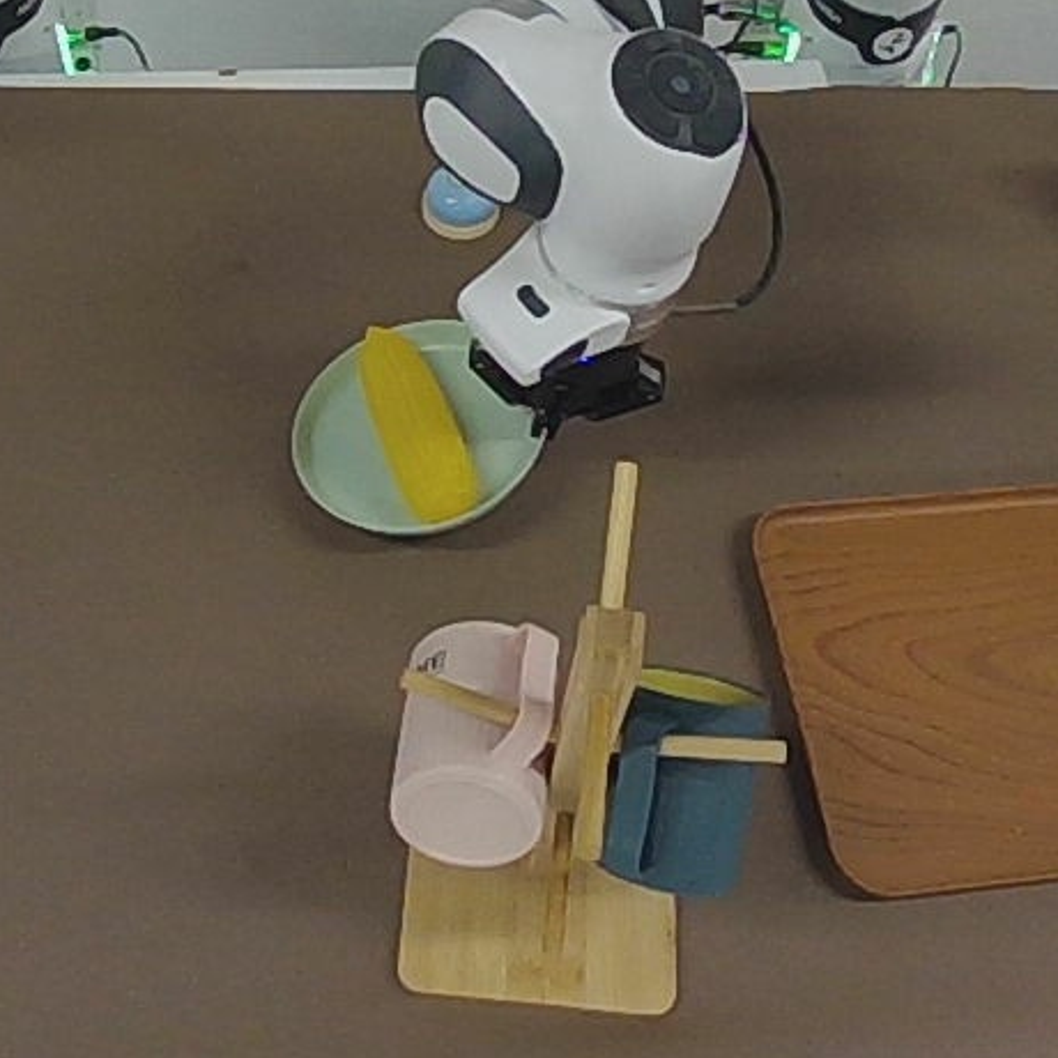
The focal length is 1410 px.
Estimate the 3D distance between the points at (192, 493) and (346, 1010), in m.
0.361
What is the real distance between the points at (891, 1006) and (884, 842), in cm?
9.2
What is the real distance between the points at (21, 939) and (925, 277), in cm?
81.2
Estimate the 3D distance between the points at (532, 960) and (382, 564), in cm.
27.4
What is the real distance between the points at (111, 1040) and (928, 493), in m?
0.639
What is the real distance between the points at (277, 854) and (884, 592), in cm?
43.8
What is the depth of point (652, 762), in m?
0.670
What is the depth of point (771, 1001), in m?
0.816
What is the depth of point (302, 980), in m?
0.819
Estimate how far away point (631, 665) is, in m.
0.583
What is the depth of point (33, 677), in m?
0.923
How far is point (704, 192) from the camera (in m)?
0.688
